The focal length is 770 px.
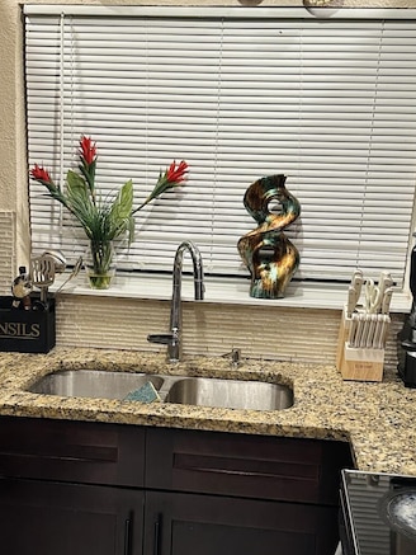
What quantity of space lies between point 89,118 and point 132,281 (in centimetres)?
58

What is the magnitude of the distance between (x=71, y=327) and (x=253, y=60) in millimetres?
1105

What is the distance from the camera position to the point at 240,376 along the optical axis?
8.40 ft

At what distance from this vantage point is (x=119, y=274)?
2.78 meters

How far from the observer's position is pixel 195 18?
104 inches

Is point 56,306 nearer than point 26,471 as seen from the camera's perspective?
No

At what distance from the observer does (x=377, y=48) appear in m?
2.58

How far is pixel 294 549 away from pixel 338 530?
0.13m

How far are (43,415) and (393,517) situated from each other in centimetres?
100

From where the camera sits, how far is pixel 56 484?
6.95 ft

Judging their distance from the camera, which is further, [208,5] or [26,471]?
[208,5]

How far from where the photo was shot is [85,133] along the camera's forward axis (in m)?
2.73

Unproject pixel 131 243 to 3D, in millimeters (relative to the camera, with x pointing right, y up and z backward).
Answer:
(-274, 120, -2760)

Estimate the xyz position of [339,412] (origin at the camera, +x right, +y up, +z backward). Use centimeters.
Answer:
(37, -38, -215)

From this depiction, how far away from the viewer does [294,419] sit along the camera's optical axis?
206 cm

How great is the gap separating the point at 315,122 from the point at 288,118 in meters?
0.09

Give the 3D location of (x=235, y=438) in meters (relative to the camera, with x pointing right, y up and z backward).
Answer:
(0.07, -0.43, -2.06)

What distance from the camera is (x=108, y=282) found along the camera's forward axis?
8.93 ft

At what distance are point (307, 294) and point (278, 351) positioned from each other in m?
0.22

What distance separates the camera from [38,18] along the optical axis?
8.82ft

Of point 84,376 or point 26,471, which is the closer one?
point 26,471
